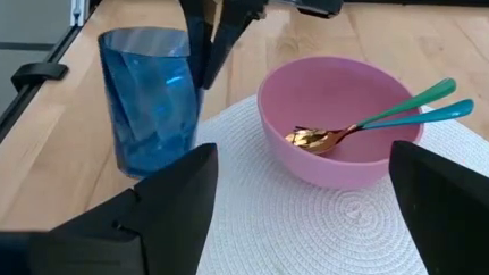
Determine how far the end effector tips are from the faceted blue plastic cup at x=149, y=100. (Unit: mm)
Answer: About 184 mm.
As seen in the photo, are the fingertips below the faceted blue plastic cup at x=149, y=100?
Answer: Yes.
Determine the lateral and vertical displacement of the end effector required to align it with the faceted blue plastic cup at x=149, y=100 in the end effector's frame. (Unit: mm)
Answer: 97 mm left and 43 mm down.
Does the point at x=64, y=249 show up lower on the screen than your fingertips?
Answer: Yes.
